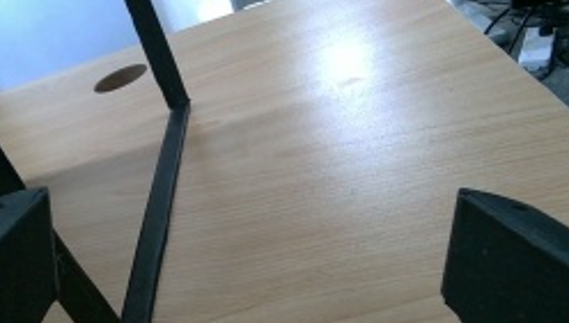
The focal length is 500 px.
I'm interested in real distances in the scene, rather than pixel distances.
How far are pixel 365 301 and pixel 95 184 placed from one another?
17.5 centimetres

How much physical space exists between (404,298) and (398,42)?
19.7 cm

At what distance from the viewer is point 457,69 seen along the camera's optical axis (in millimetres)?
272

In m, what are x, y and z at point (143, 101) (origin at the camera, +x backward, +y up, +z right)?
(-0.356, 0.044, -0.103)

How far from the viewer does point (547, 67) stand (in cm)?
153.6

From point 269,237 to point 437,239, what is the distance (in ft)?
0.200

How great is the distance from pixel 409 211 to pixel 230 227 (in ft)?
0.233

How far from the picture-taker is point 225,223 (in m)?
0.213

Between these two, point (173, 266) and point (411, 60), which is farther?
point (411, 60)

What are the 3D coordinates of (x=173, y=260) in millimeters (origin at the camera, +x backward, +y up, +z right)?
(-201, -41, -46)

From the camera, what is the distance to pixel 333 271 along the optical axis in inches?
6.96

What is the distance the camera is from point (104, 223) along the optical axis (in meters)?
0.236

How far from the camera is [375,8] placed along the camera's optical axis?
0.378 meters

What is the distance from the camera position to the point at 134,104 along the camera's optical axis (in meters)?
0.358

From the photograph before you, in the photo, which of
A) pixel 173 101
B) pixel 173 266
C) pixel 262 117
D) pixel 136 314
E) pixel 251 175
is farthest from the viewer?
pixel 173 101

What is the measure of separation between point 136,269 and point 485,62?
0.653 ft

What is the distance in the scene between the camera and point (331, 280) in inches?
6.82

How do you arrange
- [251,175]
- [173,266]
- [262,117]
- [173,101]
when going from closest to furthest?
[173,266], [251,175], [262,117], [173,101]

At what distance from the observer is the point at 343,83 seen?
29.4cm

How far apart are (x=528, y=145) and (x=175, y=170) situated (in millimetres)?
158

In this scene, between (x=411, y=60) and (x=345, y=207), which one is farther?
(x=411, y=60)

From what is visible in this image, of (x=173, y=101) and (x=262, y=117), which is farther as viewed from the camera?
(x=173, y=101)

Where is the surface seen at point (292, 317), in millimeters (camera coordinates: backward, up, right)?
(-163, -51, 2)
